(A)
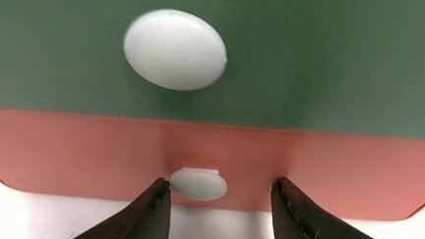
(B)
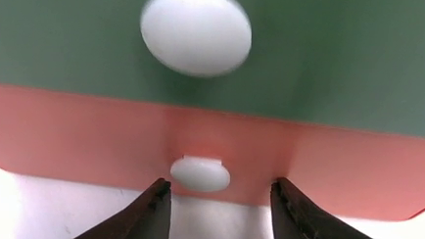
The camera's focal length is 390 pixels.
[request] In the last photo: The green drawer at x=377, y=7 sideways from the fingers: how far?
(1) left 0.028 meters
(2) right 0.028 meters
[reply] 2
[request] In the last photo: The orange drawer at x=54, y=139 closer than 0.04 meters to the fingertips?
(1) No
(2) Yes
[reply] 1
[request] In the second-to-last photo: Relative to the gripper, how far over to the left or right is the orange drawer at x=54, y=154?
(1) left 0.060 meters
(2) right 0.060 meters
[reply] 1
